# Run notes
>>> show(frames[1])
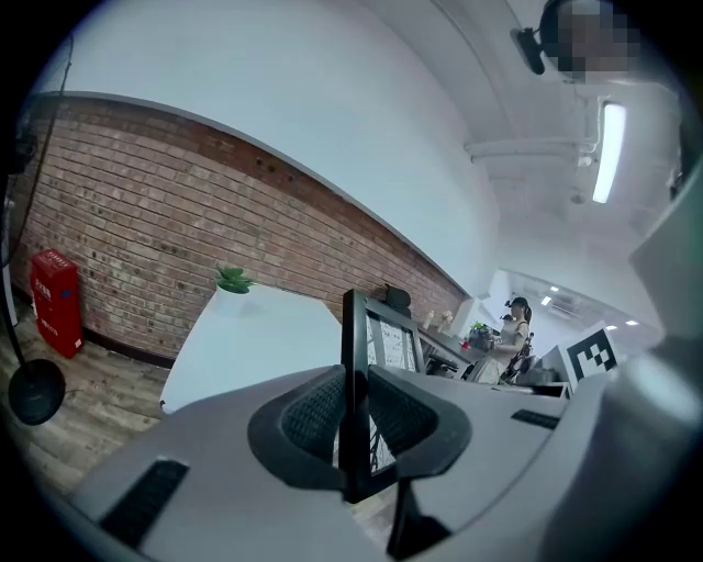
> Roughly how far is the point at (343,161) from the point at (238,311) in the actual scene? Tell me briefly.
roughly 906 millimeters
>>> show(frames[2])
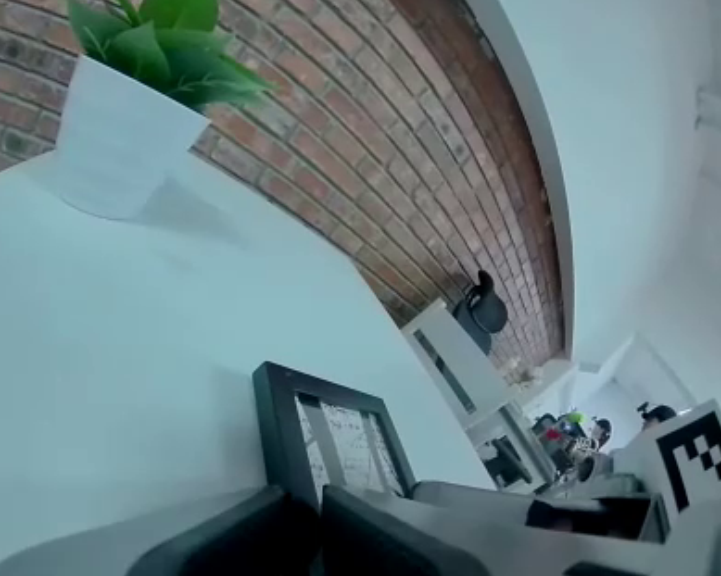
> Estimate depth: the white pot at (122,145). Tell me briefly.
133 millimeters.
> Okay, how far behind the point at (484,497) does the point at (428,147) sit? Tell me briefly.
647 millimeters.
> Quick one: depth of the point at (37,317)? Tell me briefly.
Around 73 millimeters.
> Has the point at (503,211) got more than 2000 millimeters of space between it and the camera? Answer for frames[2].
no
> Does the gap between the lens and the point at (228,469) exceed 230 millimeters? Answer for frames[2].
no
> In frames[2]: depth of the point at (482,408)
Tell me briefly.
About 677 millimeters.
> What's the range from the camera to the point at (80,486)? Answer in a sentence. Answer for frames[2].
Its depth is about 47 millimeters.
